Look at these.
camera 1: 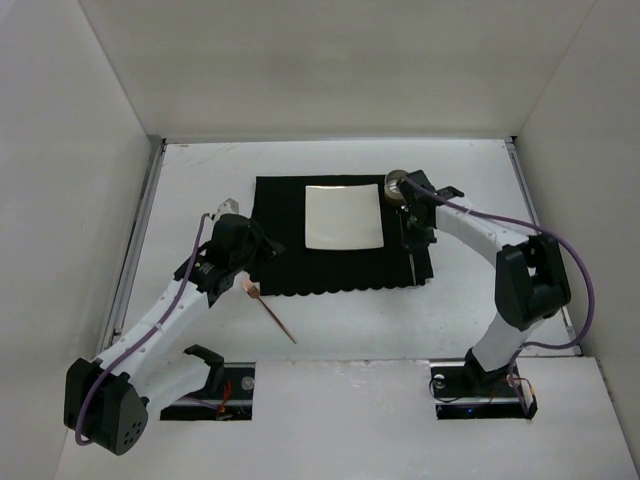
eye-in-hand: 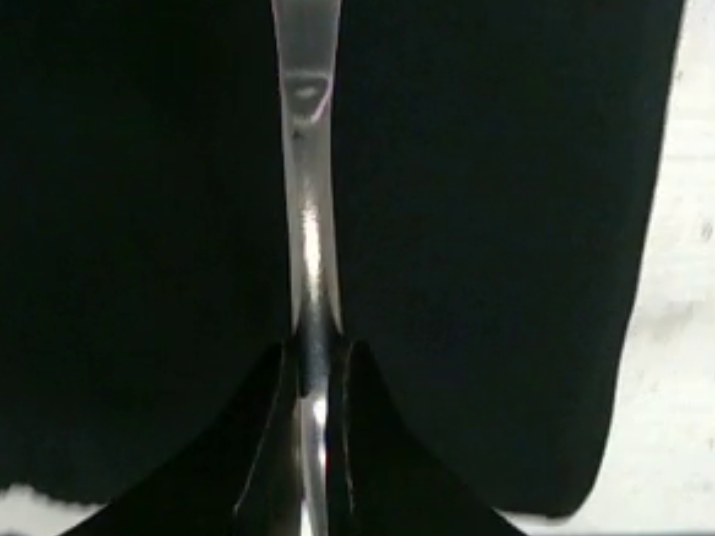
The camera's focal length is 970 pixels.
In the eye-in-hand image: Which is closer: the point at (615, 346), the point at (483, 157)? point at (483, 157)
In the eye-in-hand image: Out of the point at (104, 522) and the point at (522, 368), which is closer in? point at (104, 522)
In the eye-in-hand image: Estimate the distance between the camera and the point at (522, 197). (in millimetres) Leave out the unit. 173
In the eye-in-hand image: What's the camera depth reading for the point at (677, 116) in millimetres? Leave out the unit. 183
